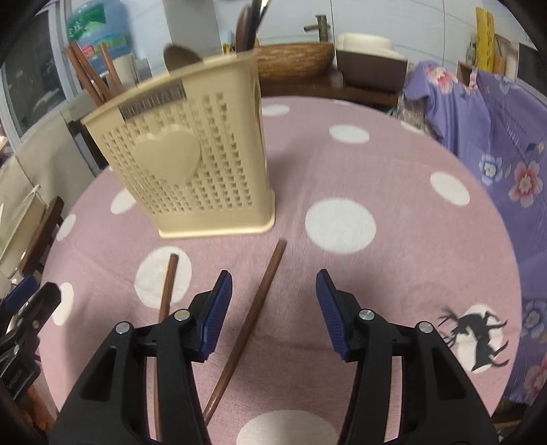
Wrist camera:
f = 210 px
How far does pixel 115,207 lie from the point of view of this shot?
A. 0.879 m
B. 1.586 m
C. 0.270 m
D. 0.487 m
C
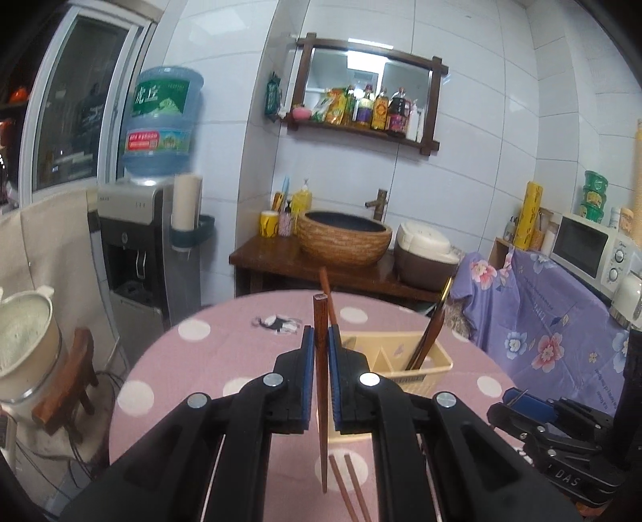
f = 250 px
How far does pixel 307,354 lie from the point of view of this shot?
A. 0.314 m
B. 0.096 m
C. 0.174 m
B
